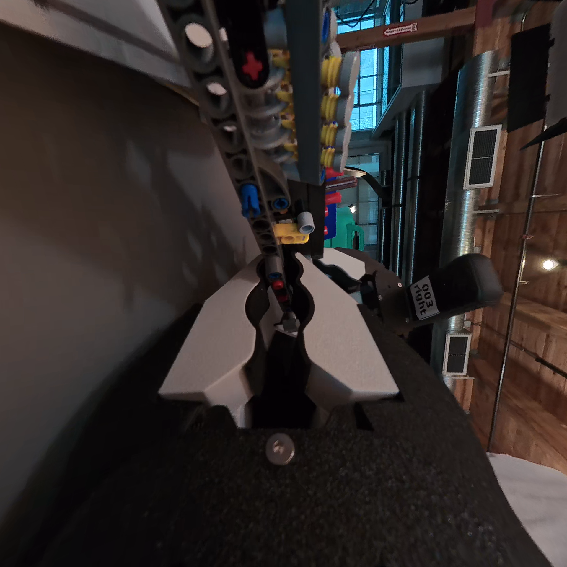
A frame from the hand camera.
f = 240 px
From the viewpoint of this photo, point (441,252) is 356.4 centimetres away.
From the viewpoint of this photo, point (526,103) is 63.4 centimetres away.
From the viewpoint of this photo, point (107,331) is 7.8 centimetres away.
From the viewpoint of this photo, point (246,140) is 6.7 centimetres away.
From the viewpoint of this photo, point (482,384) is 376.3 centimetres away.
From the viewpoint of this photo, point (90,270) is 7.3 centimetres away.
